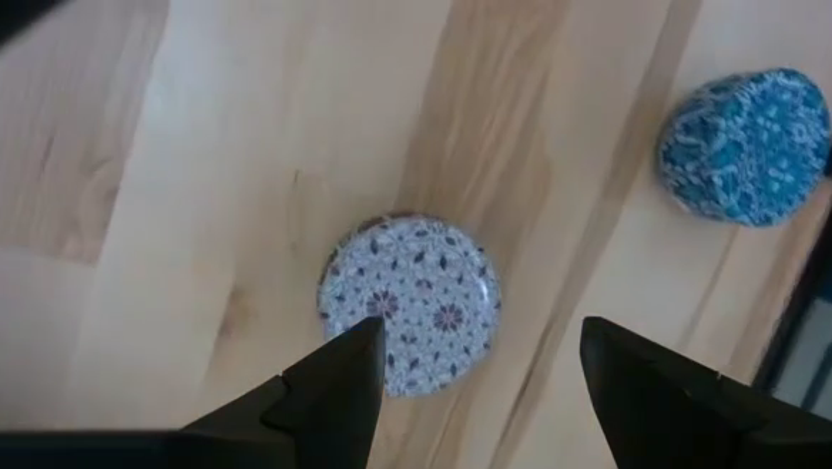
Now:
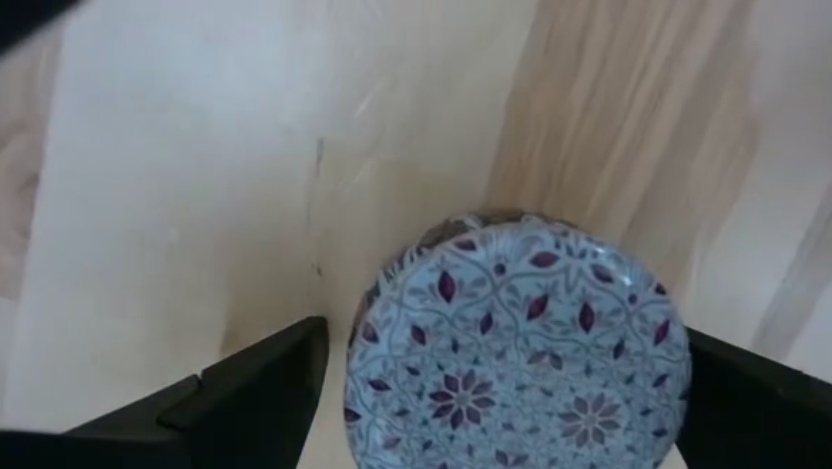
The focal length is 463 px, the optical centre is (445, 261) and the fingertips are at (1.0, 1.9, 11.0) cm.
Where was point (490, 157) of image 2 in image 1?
[398, 181]
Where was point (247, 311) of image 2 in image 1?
[249, 270]
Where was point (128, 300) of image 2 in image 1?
[171, 266]
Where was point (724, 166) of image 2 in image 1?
[535, 190]
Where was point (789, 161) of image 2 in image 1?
[572, 191]
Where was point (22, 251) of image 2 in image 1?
[102, 236]
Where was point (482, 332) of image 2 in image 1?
[392, 269]
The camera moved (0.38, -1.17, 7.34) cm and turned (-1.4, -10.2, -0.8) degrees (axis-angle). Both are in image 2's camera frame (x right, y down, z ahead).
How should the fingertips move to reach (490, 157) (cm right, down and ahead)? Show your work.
Same point in image 1: (398, 181)
Lens distortion: small
With the camera's turn undone = (398, 181) rotated by (1.4, 10.2, 0.8) degrees = (482, 169)
Disparity in y = 169 − 157 = 12 px
Pixels from centre = 169 − 261 = -92 px
Depth = (focal length × move down − pixels from centre × move ahead) / disparity = (463 × (-1.17) − (-92) × 7.34) / 12 = (-541.71 − (-675.28)) / 12 = 133.57 / 12 = 11.1 cm
Right of the camera = (x − centre x) × depth / focal length = (490 − 445) × 11.1 / 463 = 1.1 cm
Down from the camera = (y − centre y) × depth / focal length = (157 − 261) × 11.1 / 463 = -2.5 cm
Offset = (right, down, depth) − fingertips = (1.1, -2.5, 11.1) − (1.0, 1.9, 11.0) = (0.1, -4.4, 0.1) cm
Is that point where the fingertips would close? no
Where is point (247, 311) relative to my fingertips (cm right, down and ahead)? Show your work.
Same point in image 1: (249, 270)
Lens distortion: small
With the camera's turn undone = (249, 270) rotated by (1.4, 10.2, 0.8) degrees = (340, 256)
Disparity in x = 340 − 247 = 93 px
Pixels from centre = 340 − 445 = -105 px
Depth = (focal length × move right − pixels from centre × move ahead) / disparity = (463 × 0.38 − (-105) × 7.34) / 93 = (175.94 − (-770.7)) / 93 = 946.64 / 93 = 10.2 cm
Right of the camera = (x − centre x) × depth / focal length = (247 − 445) × 10.2 / 463 = -4.4 cm
Down from the camera = (y − centre y) × depth / focal length = (311 − 261) × 10.2 / 463 = 1.1 cm
Offset = (right, down, depth) − fingertips = (-4.4, 1.1, 10.2) − (1.0, 1.9, 11.0) = (-5.4, -0.8, -0.8) cm
Is that point where the fingertips would close? no
